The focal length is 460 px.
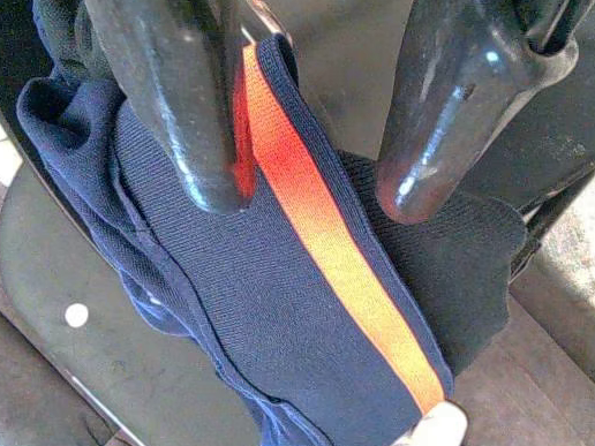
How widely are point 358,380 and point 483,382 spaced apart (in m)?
0.474

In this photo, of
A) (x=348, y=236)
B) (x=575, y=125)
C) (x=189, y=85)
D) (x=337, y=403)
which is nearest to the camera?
(x=189, y=85)

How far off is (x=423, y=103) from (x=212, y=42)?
0.033 metres

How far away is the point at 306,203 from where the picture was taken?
0.436 feet

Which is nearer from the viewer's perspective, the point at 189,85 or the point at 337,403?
the point at 189,85

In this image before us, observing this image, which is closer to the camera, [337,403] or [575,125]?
[337,403]

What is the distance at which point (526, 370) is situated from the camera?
1.898 feet

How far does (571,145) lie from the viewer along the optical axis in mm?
321

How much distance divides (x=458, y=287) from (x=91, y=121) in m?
0.133

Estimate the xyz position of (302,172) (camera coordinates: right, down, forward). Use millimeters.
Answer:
(1, -14, 127)

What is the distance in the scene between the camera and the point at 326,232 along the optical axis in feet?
0.455

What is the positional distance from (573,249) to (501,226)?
73.3 cm

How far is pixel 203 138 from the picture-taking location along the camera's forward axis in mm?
71

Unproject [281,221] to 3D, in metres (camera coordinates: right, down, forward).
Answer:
(-0.005, 0.000, 0.138)

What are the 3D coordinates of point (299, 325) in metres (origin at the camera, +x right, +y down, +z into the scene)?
(0.001, 0.035, 0.156)

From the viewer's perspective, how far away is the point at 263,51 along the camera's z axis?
0.106 m

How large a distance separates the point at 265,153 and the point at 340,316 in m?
0.062

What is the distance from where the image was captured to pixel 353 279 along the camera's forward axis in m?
0.147

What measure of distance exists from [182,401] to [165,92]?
33.9 centimetres

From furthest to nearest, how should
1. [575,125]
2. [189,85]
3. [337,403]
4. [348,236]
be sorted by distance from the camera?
1. [575,125]
2. [337,403]
3. [348,236]
4. [189,85]

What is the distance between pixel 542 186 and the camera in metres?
0.350

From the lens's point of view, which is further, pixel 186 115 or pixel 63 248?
pixel 63 248

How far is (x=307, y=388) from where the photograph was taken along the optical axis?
172mm
